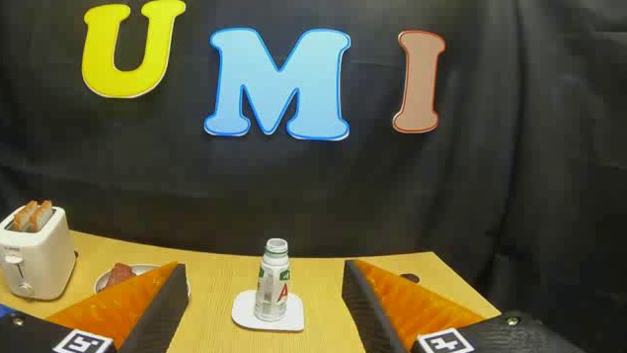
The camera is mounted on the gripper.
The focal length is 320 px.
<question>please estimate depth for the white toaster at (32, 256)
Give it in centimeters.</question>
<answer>39.4</answer>
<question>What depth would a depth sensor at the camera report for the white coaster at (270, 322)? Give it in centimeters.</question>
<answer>54.7</answer>
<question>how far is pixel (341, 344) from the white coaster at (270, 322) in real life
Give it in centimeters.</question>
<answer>13.9</answer>
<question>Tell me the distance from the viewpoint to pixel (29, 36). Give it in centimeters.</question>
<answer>55.7</answer>
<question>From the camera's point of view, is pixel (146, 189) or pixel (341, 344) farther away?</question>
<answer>pixel (146, 189)</answer>
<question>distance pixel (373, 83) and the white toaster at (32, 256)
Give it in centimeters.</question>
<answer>84.1</answer>
